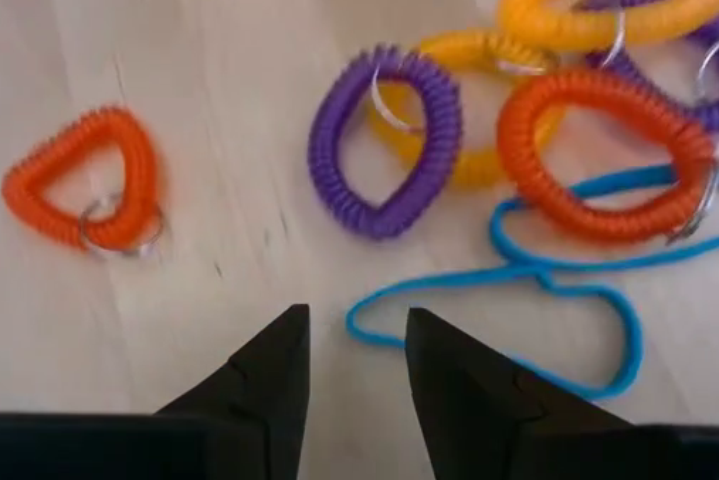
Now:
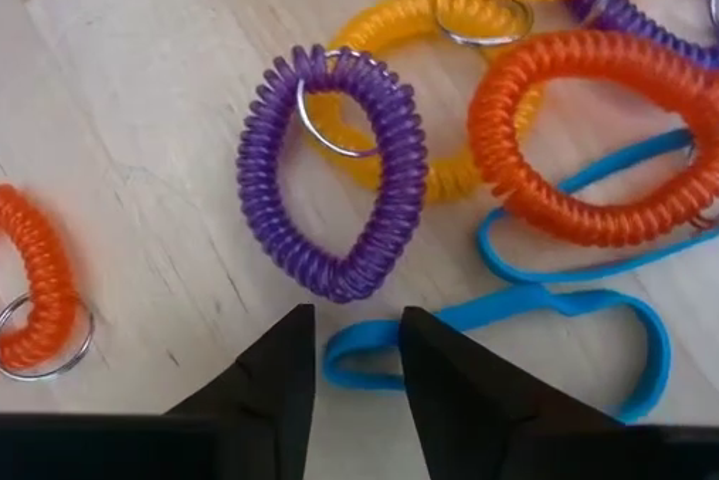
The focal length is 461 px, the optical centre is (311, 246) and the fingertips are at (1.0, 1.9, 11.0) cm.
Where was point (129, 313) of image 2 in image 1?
[193, 228]
